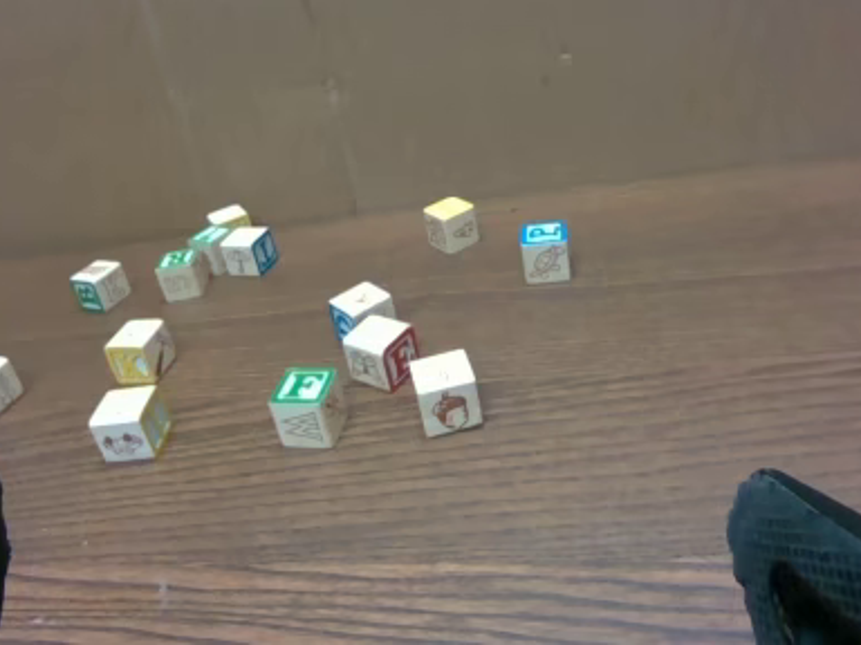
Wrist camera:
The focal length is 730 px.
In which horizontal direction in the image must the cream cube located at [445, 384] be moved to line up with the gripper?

Left.

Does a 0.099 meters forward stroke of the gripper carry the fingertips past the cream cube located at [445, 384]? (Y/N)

N.

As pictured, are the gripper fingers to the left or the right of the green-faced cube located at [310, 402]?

Right.

